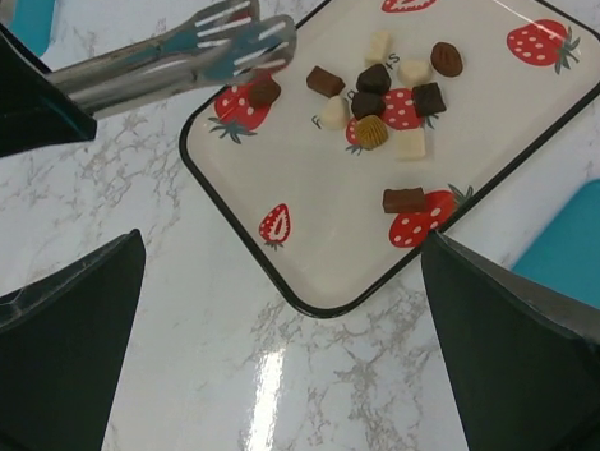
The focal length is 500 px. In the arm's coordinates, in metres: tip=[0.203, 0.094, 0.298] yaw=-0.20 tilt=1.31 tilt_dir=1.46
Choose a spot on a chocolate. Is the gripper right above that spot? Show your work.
Chocolate: pixel (323, 82)
Spot straight below the gripper: (396, 343)
Gap right in the picture ≈ -0.046 m
Gap up in the picture ≈ 0.247 m
Picture right, in the arm's axes = (cos(yaw), sin(yaw)) = (cos(-0.20), sin(-0.20)) = (0.980, -0.199)
Picture up, in the arm's axes = (-sin(yaw), cos(yaw)) = (0.199, 0.980)
Move = gap right * picture right + gap up * picture up = -0.046 * (0.980, -0.199) + 0.247 * (0.199, 0.980) = (0.004, 0.251) m
New position = tip + move = (0.203, 0.094) + (0.004, 0.251) = (0.207, 0.345) m
Distance to move = sqrt(0.004^2 + 0.251^2) = 0.251 m
Lined up (within 0.02 m)? 0.251 >= 0.02, so no
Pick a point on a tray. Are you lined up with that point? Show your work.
Tray: pixel (292, 184)
Spot straight below the gripper: (396, 343)
Gap right in the picture ≈ -0.083 m
Gap up in the picture ≈ 0.147 m
Picture right, in the arm's axes = (cos(yaw), sin(yaw)) = (cos(-0.20), sin(-0.20)) = (0.980, -0.199)
Picture up, in the arm's axes = (-sin(yaw), cos(yaw)) = (0.199, 0.980)
Move = gap right * picture right + gap up * picture up = -0.083 * (0.980, -0.199) + 0.147 * (0.199, 0.980) = (-0.052, 0.161) m
New position = tip + move = (0.203, 0.094) + (-0.052, 0.161) = (0.151, 0.255) m
Distance to move = sqrt((-0.052)^2 + 0.161^2) = 0.169 m
Lined up (within 0.02 m)? 0.169 >= 0.02, so no
